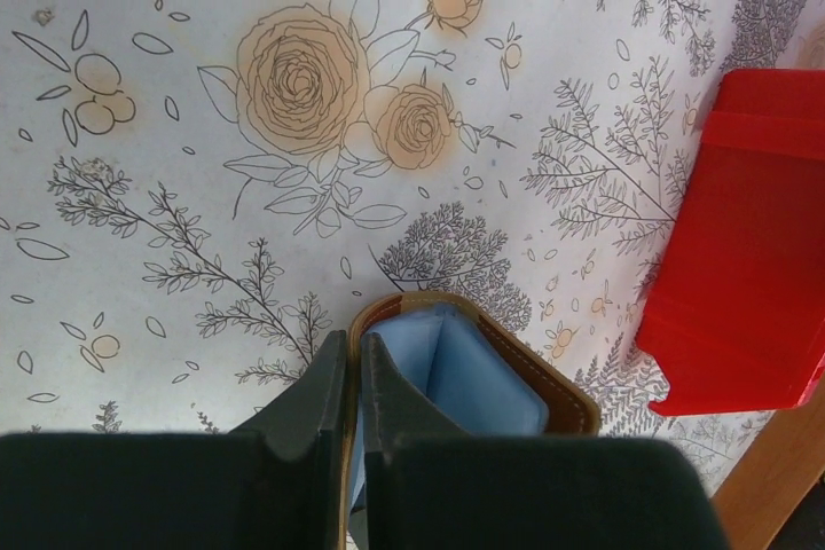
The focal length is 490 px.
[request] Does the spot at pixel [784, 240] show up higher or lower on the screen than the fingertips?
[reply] Higher
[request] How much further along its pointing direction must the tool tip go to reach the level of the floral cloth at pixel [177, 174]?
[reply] 2.4 cm
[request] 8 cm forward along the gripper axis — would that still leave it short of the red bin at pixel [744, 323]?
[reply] No
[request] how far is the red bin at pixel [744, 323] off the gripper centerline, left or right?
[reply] Right 17.5 cm
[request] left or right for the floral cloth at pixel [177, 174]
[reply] Left
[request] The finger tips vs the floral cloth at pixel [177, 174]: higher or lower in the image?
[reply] Lower
